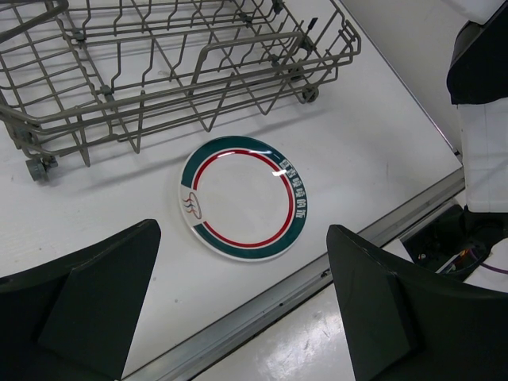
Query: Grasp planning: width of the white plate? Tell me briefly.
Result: The real width of the white plate is roughly 19.6 cm.
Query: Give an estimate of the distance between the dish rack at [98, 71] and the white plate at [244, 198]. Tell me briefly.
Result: Straight-line distance, the dish rack at [98, 71] to the white plate at [244, 198]: 28.9 cm.
